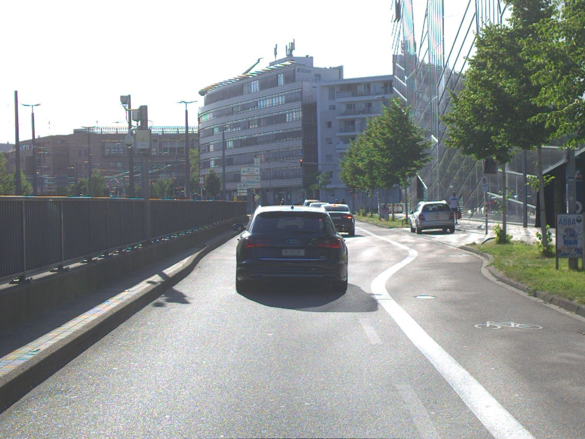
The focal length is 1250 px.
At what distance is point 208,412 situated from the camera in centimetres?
901

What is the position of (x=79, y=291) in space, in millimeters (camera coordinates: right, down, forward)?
(-2835, 951, 16709)

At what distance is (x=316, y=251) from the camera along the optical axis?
1940 centimetres

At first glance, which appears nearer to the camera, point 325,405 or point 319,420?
point 319,420

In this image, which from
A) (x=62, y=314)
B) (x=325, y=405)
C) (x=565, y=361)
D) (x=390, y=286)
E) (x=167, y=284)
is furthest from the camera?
(x=390, y=286)

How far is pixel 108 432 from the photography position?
8.38 metres

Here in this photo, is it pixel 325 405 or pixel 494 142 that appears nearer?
pixel 325 405

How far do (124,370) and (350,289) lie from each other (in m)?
9.24

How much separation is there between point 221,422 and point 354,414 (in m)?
0.99

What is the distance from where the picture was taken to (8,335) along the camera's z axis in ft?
41.7

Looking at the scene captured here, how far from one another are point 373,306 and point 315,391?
8.22m

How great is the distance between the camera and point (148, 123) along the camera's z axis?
2721cm

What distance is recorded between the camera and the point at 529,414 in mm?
9109

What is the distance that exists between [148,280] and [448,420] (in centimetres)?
1299

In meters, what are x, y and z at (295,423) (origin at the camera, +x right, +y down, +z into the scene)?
(0.02, 1.41, 8.73)

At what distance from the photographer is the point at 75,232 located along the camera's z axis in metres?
17.5

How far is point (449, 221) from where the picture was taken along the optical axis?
56.9 m

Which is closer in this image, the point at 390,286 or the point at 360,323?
the point at 360,323

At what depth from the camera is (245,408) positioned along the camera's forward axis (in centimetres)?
931

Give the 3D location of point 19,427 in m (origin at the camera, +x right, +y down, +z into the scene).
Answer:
(-1.82, 1.38, 8.38)

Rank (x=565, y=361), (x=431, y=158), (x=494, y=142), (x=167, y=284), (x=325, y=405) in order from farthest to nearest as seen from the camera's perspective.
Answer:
(x=431, y=158), (x=494, y=142), (x=167, y=284), (x=565, y=361), (x=325, y=405)

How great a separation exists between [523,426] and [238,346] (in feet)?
16.5

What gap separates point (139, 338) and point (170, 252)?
14.5 m
